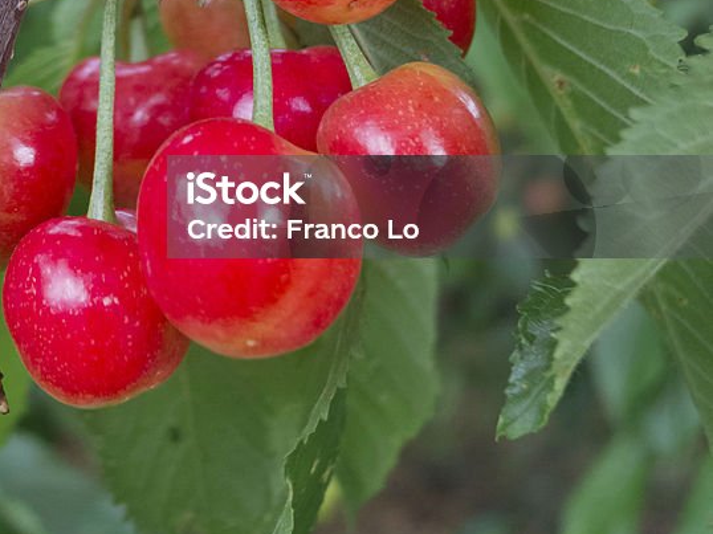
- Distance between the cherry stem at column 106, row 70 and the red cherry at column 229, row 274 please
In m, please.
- 0.032 meters.
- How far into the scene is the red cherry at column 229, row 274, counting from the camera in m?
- 0.194 meters.
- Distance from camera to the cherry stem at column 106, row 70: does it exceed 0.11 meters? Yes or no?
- Yes.
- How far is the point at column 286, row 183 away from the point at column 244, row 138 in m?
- 0.006 meters.
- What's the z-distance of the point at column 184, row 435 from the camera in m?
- 0.280 meters.
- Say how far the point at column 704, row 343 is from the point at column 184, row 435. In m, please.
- 0.092 meters.
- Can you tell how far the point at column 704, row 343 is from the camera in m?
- 0.214 meters.
